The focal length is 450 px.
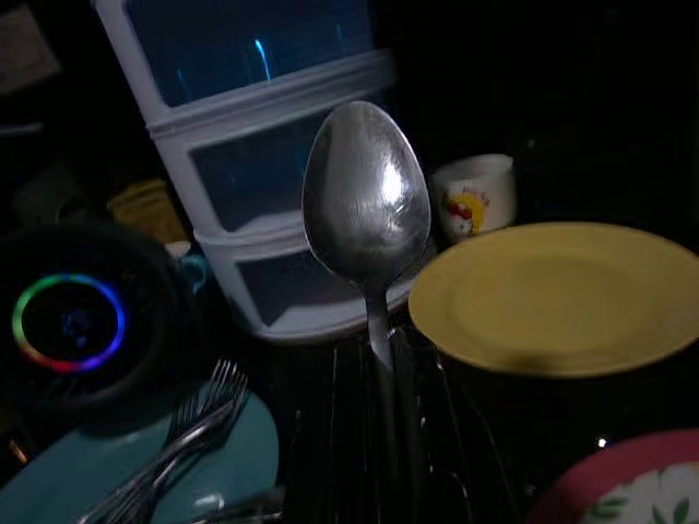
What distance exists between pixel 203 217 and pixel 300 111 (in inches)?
5.46

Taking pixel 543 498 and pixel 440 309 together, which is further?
pixel 440 309

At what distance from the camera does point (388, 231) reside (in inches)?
4.88

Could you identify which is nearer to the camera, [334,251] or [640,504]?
[334,251]

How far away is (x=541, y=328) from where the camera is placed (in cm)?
33.8

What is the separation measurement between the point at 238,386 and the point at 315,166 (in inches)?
10.45

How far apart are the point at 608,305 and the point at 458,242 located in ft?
0.600

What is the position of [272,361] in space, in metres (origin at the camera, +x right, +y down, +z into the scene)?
(-0.071, 0.094, 0.395)

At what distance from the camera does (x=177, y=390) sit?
35.5cm

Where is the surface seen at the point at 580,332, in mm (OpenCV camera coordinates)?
(169, 55, 320)

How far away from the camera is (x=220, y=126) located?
1.121 feet

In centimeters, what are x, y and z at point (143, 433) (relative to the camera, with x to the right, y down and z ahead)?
(-15.8, 13.4, 33.0)

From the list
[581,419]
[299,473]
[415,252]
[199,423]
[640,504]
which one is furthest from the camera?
[199,423]

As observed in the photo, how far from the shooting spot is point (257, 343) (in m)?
0.428

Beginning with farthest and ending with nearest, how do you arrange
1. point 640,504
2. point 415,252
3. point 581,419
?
point 581,419 → point 640,504 → point 415,252

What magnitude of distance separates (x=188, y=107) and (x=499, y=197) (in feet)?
1.008

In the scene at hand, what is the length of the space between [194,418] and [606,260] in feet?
1.227

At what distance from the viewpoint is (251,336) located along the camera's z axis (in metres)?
0.439

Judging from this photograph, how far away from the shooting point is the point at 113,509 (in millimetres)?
273

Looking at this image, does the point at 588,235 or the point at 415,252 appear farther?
the point at 588,235

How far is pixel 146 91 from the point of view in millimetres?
373

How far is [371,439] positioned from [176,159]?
368 millimetres

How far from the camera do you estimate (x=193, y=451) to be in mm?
309
